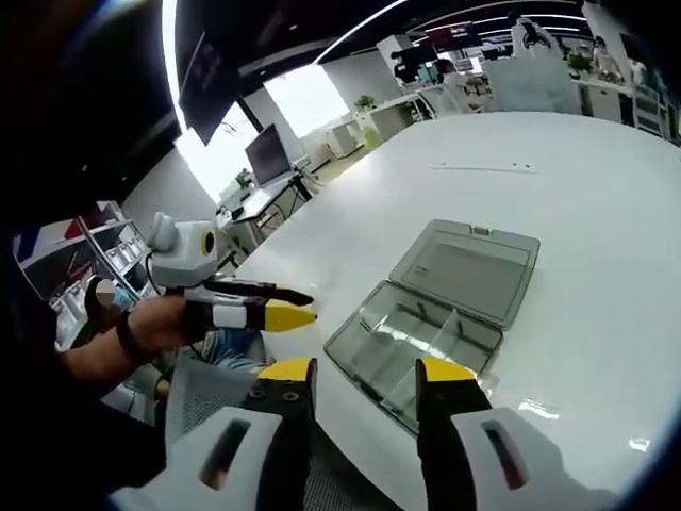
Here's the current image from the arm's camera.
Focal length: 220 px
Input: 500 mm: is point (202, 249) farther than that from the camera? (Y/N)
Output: N
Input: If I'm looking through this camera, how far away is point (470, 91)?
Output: approximately 1590 mm
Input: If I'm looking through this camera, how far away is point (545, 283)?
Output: approximately 201 mm
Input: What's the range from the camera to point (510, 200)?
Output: approximately 326 mm
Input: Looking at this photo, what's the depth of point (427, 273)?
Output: approximately 273 mm
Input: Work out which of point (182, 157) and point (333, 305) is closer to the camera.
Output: point (333, 305)
